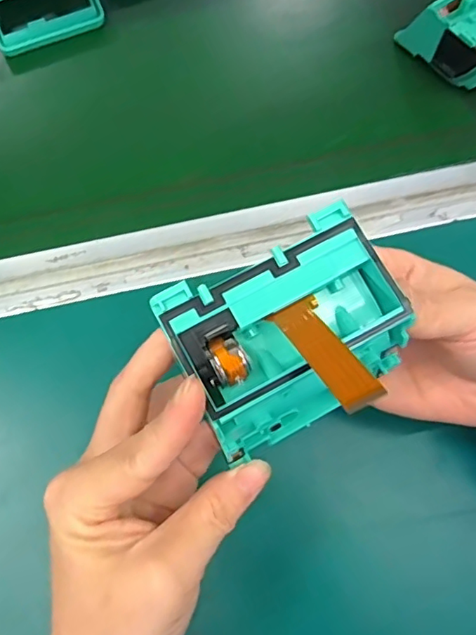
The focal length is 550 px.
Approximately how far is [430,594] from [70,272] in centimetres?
27.2

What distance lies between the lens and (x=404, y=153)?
1.159ft

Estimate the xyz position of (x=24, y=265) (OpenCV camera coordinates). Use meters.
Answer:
(-0.128, -0.031, 0.313)

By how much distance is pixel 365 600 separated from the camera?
33.1 centimetres

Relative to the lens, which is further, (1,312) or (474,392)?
(1,312)

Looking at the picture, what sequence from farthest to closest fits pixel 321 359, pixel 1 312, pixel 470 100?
pixel 470 100
pixel 1 312
pixel 321 359

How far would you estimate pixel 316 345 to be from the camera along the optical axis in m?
0.163

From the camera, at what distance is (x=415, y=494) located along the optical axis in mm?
336

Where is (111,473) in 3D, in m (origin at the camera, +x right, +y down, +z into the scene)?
(-0.041, 0.049, 0.177)

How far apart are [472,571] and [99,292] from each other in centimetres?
25.8

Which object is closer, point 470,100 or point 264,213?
point 264,213

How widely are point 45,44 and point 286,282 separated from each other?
0.315m

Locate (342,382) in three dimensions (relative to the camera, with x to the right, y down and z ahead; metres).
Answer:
(0.028, 0.017, 0.154)

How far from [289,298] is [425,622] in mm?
244

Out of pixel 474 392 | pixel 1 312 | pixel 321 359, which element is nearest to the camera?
pixel 321 359

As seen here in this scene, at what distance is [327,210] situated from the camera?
17.9 cm

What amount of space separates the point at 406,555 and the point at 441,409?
0.130 m

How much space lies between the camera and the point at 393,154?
353 millimetres

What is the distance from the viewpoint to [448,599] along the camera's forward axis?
0.324m

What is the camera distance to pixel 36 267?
31.4 cm

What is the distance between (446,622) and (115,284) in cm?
26.1

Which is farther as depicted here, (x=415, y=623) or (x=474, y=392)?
(x=415, y=623)

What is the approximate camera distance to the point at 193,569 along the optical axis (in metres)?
0.187
